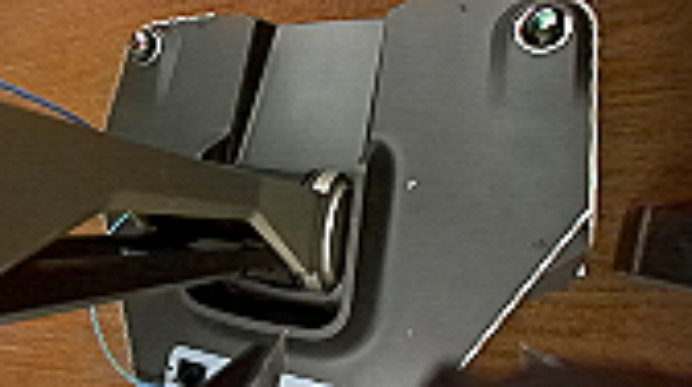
Compute the depth of the point at <689, 137> in camera coordinates.
(A) 28.1 in
(B) 16.7 in
(C) 9.9 in
Answer: B
i need the depth for the point at <245, 84>
(A) 20.3 in
(B) 4.2 in
(C) 9.3 in
(D) 1.9 in
Answer: A
If I'm looking through this camera, how far away is the point at <245, 360>?
(A) 4.2 in
(B) 7.3 in
Answer: A
